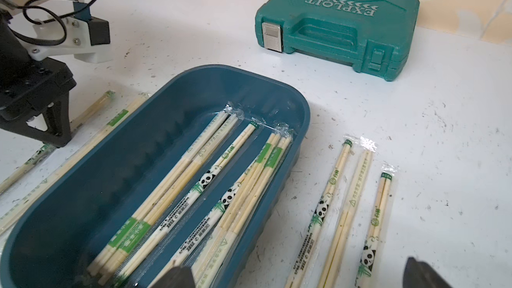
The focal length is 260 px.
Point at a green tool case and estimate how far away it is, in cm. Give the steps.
Location: (338, 23)
Endpoints: (267, 2), (412, 40)
Size in pixels = √((412 - 267)² + (40 - 2)²) = 150 px
Physical size ≈ 24.2 cm
Depth = focal length · physical size / size in pixels = 260 · 24.2 / 150 = 41.9 cm
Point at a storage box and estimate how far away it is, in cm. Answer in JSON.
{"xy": [77, 207], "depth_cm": 23.1}
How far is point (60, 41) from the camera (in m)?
0.28
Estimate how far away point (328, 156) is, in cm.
31.4
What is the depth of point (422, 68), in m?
0.42
